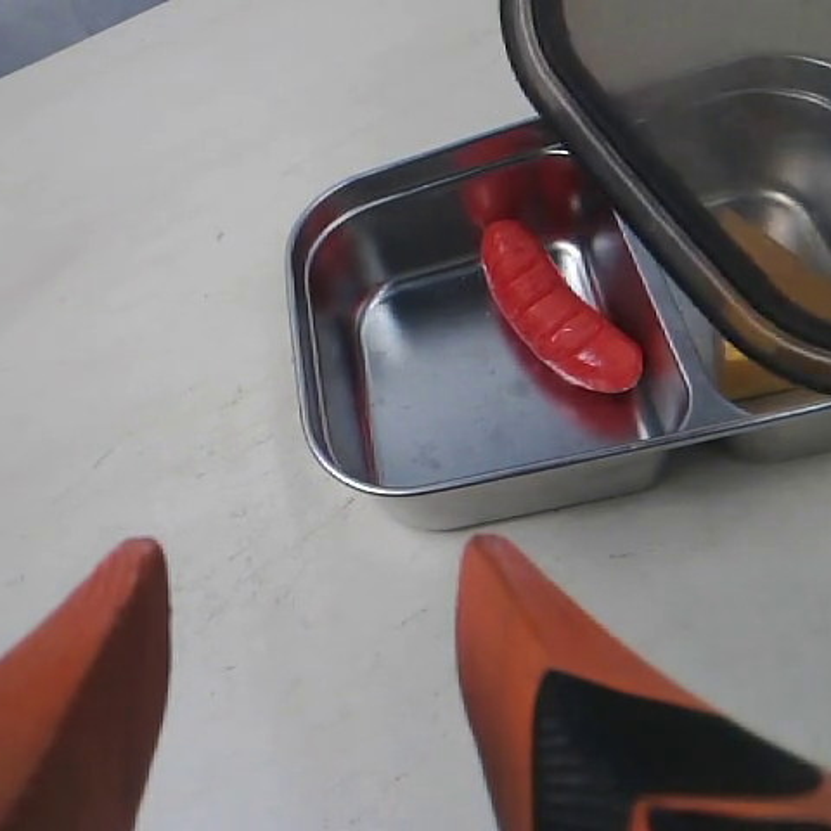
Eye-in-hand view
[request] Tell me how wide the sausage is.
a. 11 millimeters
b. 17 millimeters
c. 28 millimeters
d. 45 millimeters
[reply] c. 28 millimeters
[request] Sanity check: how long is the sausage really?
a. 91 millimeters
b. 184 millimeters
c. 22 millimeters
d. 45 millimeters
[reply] a. 91 millimeters
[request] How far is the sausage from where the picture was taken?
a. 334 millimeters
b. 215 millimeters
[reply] a. 334 millimeters
